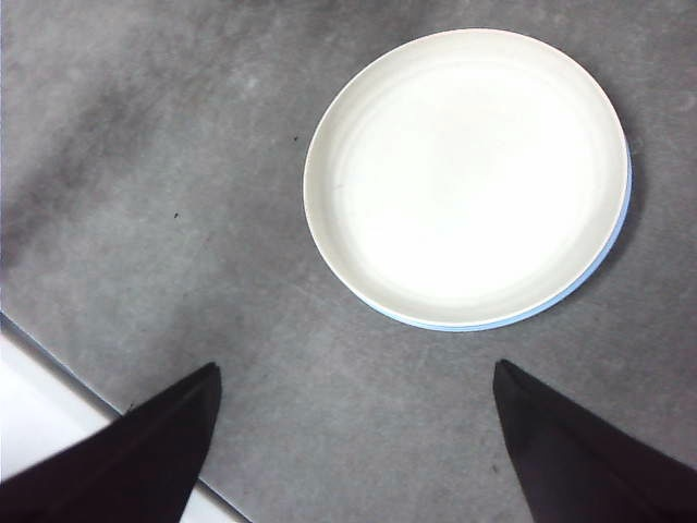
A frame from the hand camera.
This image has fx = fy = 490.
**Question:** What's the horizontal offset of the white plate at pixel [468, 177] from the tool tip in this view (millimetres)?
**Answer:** right 77 mm

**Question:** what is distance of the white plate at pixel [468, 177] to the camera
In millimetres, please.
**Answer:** approximately 341 mm

